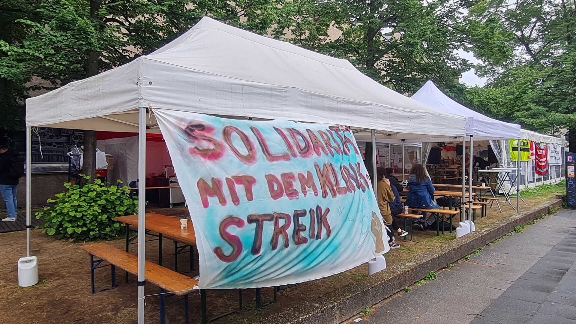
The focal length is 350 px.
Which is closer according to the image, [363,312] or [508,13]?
[363,312]

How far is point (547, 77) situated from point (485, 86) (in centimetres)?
404

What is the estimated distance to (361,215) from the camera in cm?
391

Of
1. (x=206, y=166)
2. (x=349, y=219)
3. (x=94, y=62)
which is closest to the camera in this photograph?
(x=206, y=166)

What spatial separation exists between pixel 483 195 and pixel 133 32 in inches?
485

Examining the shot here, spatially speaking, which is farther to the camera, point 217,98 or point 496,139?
point 496,139

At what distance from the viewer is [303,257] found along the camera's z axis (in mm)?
3213

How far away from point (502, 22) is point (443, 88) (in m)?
16.3

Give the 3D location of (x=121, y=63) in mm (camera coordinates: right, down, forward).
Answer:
(-3956, -2344, 8305)

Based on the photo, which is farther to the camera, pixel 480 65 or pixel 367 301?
pixel 480 65

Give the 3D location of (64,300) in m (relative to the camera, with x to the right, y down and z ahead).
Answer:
(-2.51, 1.55, 3.92)

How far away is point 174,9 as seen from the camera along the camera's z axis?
7.53 m

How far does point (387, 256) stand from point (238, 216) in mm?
3420

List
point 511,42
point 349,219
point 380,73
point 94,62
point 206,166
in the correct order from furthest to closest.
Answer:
point 511,42 → point 380,73 → point 94,62 → point 349,219 → point 206,166

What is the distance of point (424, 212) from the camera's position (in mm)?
7797

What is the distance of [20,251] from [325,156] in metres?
5.56

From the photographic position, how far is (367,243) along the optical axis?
12.7ft

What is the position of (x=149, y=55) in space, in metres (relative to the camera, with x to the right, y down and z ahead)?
(-1.16, -0.89, 2.91)

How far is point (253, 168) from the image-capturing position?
3.03 meters

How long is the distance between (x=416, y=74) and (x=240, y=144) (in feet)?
35.3

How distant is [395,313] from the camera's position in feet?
12.9

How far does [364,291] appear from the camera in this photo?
13.0ft

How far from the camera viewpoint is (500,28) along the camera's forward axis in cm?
1228
